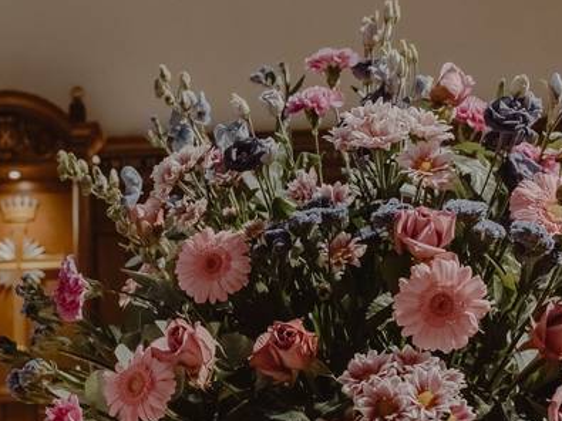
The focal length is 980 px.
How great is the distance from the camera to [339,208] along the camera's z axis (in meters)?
1.06

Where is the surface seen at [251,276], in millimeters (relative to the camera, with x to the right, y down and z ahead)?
(-34, 75, 1112)

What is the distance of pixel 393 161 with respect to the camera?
115 centimetres

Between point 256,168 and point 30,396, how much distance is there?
1.26ft

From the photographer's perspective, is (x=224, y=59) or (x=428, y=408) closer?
(x=428, y=408)

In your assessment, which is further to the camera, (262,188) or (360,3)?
(360,3)

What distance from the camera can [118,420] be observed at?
3.46 ft

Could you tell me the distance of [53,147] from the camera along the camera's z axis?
6.81m

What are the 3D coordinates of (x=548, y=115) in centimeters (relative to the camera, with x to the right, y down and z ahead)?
(30, -10, 117)

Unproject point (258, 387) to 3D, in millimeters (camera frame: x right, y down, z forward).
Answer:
(-25, 193, 1058)

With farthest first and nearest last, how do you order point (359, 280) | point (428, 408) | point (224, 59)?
point (224, 59) > point (359, 280) > point (428, 408)

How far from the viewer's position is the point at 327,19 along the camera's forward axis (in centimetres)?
738

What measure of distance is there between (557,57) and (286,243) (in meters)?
6.75

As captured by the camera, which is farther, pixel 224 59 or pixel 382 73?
pixel 224 59

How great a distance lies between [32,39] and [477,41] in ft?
10.7

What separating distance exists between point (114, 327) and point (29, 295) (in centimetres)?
11

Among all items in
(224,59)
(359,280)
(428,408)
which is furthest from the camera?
(224,59)

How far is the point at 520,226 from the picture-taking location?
0.97 meters

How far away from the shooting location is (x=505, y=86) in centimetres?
118

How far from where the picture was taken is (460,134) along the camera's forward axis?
49.6 inches

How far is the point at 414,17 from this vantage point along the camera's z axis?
7406 millimetres

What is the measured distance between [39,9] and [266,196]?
6.59 metres

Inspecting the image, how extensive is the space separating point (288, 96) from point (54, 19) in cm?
648
